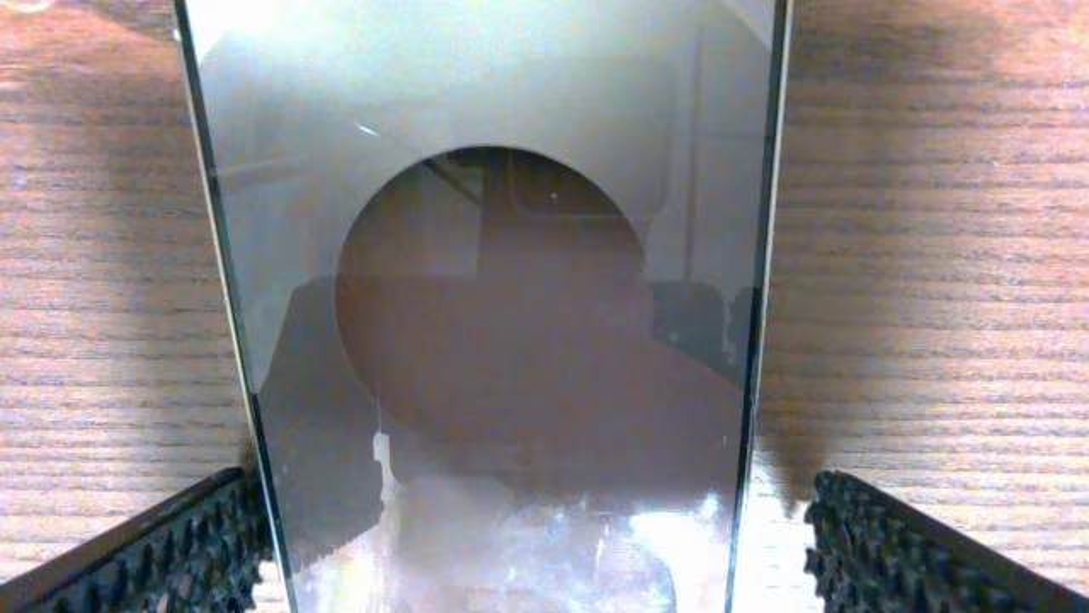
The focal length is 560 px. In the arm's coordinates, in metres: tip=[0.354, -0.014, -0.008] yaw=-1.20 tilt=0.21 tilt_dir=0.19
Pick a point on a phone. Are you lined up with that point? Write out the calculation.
Phone: pixel (489, 162)
Going straight down, the gripper lands at: (544, 503)
Gap right in the picture ≈ -0.008 m
Gap up in the picture ≈ 0.057 m
Picture right, in the arm's axes = (cos(yaw), sin(yaw)) = (cos(-1.20), sin(-1.20)) = (0.362, -0.932)
Picture up, in the arm's axes = (-sin(yaw), cos(yaw)) = (0.932, 0.362)
Move = gap right × picture right + gap up × picture up = -0.008 × (0.362, -0.932) + 0.057 × (0.932, 0.362) = (0.050, 0.028) m
New position = tip + move = (0.354, -0.014) + (0.050, 0.028) = (0.404, 0.014) m
Distance to move = √(0.050² + 0.028²) = 0.057 m
Lined up (within 0.02 m)? 0.057 ≥ 0.02, so no
